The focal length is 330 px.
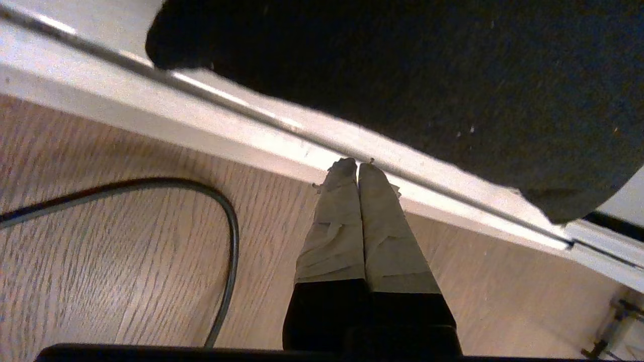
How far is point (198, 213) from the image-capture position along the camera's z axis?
285 millimetres

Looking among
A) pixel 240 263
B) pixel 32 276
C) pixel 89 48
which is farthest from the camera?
pixel 240 263

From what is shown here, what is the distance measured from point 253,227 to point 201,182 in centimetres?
7.1

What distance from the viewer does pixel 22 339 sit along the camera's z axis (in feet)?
0.80

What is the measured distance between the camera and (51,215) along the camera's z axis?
0.23 metres

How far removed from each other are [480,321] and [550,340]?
2.280 ft

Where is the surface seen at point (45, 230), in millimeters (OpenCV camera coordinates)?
(-194, 32, 227)

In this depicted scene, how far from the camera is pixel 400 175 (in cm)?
29.6

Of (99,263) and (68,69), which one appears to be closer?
(68,69)

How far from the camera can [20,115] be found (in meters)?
0.20

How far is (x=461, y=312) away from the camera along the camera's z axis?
65.6 cm

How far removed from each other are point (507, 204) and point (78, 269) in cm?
47.3

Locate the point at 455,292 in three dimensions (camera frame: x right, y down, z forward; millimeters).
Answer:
(249, 203, 613)

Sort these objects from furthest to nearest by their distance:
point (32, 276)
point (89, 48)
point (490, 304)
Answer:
point (490, 304), point (32, 276), point (89, 48)

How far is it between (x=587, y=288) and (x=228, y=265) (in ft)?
4.75

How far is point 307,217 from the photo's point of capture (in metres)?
0.35

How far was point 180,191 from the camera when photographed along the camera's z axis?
0.27m

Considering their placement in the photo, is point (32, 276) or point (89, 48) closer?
point (89, 48)

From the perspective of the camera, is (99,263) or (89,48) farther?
(99,263)

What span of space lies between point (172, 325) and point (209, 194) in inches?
5.36

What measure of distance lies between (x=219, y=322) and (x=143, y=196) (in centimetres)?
15.9

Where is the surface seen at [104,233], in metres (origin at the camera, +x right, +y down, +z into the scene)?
(-0.167, 0.037, 0.249)

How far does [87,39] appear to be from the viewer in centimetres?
15.3
